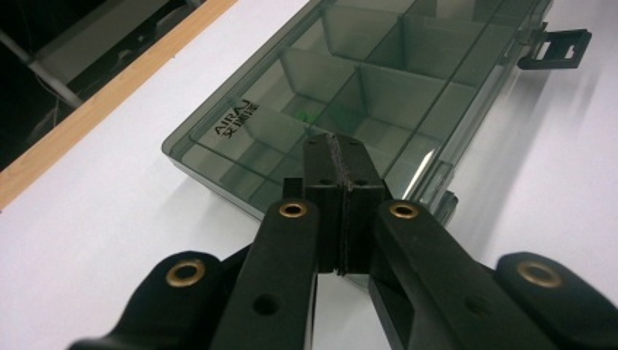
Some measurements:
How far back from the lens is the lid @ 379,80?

The depth is 174 mm.

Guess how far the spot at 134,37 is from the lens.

The depth is 1877 mm.

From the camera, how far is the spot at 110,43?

Approximately 1476 mm.

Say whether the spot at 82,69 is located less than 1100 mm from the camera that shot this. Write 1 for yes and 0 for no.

0

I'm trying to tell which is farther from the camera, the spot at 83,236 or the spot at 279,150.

The spot at 83,236 sits farther back.

